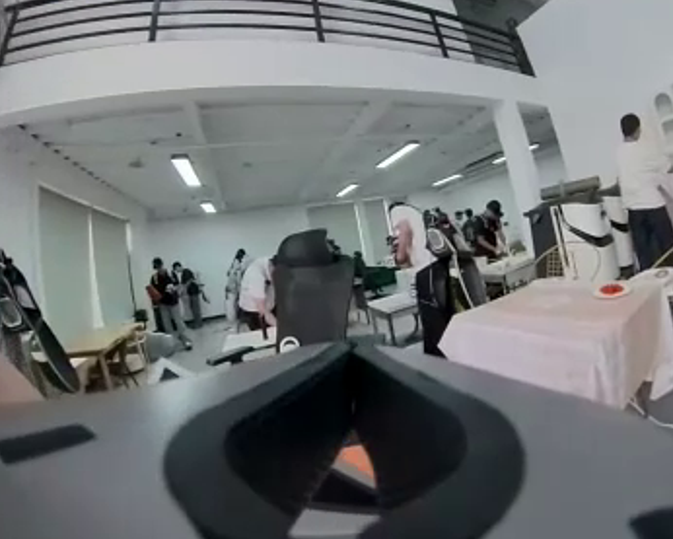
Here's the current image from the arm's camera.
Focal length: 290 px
Prompt: Tell me: point column 141, row 72 or point column 133, row 150, which is nearer the camera? Reply in plain English.
Response: Point column 141, row 72 is nearer the lens.

Prompt: Is it the case that point column 319, row 57 is closer to the camera than point column 563, row 154? Yes or no?
Response: yes

Prompt: For this photo, is point column 337, row 306 or point column 584, row 61 closer to the camera? Reply in plain English.
Response: Looks like point column 337, row 306.

